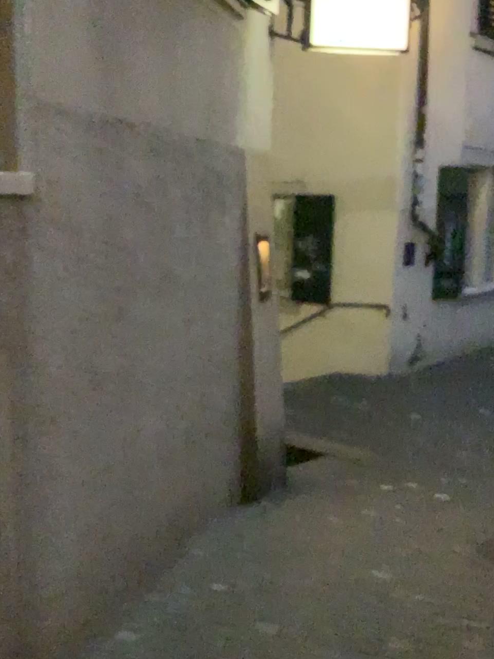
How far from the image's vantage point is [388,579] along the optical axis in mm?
3901

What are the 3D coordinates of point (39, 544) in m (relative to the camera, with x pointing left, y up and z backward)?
(0.65, -0.67, -2.55)

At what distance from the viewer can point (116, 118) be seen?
3051 millimetres

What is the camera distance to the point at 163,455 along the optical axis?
3.87 m

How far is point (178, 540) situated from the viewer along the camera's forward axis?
13.7 feet

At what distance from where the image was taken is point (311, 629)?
3.24 meters

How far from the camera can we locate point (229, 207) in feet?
15.8

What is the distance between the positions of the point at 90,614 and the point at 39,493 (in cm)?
72

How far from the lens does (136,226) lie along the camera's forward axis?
3316 millimetres

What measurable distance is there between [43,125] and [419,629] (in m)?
2.40

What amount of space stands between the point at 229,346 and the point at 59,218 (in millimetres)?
2460

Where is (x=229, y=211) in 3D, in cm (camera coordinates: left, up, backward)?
(10, 69, -482)

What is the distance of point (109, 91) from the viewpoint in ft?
9.72

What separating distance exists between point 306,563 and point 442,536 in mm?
1001

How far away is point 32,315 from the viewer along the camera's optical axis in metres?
2.44

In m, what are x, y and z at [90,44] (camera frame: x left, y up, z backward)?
(0.52, 0.95, -2.77)
